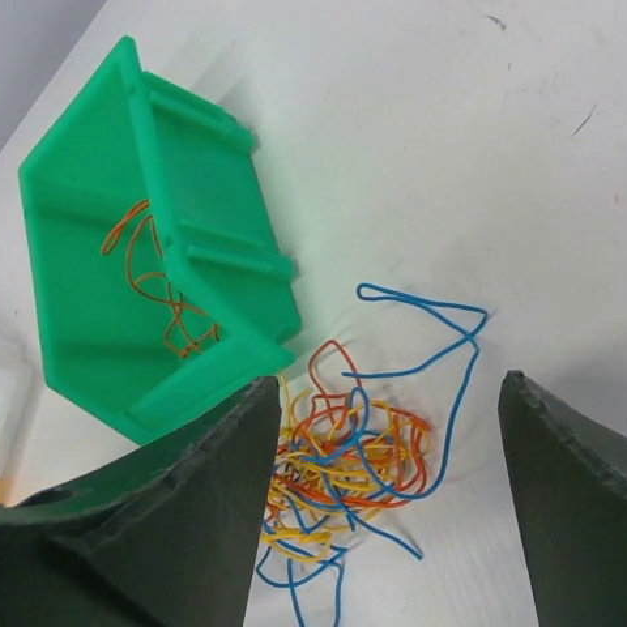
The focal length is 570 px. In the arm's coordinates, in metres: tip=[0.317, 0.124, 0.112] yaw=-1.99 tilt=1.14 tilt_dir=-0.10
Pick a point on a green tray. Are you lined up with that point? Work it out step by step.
Green tray: at (141, 143)
Where the gripper would land if lowered vertically: (533, 392)
Offset right in the image ≈ -0.152 m
Offset up in the image ≈ 0.117 m
Image right, in the arm's axes = (cos(yaw), sin(yaw)) = (cos(-1.99), sin(-1.99)) = (-0.407, -0.913)
Image up, in the arm's axes = (-sin(yaw), cos(yaw)) = (0.913, -0.407)
Move = offset right × image right + offset up × image up = -0.152 × (-0.407, -0.913) + 0.117 × (0.913, -0.407) = (0.169, 0.091) m
Goal = tip + move = (0.317, 0.124) + (0.169, 0.091) = (0.486, 0.215) m
Length of the move = √(0.169² + 0.091²) = 0.192 m
Lined up (within 0.02 m)? 0.192 ≥ 0.02, so no
